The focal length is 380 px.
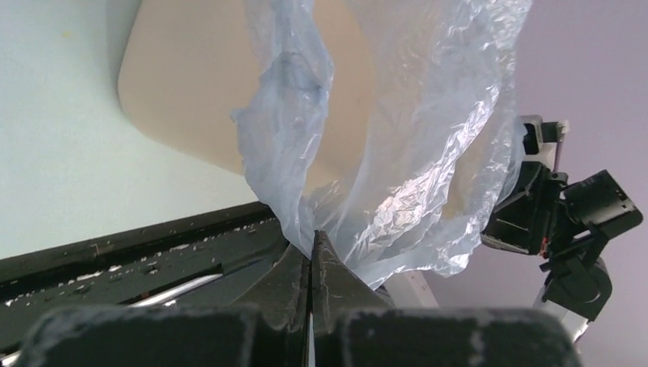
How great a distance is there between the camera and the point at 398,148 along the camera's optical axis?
6.46 inches

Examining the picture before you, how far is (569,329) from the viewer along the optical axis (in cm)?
45.1

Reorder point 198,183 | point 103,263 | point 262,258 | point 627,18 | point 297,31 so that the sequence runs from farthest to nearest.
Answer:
1. point 627,18
2. point 262,258
3. point 198,183
4. point 103,263
5. point 297,31

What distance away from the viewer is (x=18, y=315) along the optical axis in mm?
287

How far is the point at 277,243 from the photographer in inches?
22.57

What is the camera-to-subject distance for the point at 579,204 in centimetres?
44.0

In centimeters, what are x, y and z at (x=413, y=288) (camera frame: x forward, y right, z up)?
(56.8, 13.5, -15.7)

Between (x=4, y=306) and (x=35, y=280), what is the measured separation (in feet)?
0.08

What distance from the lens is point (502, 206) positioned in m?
0.40

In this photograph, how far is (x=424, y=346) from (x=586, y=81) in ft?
2.80

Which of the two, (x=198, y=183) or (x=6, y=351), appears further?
(x=198, y=183)

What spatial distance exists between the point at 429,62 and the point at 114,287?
0.34 m

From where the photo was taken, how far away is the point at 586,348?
76.2 centimetres

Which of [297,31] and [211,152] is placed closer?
[297,31]

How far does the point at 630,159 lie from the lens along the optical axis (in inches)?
27.14

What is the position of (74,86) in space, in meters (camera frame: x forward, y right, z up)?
(0.286, -0.192, 0.074)

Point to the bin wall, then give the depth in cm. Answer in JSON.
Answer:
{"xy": [187, 75], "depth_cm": 27.6}

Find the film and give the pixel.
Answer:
(398, 110)

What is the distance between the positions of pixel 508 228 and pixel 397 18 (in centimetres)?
30.7
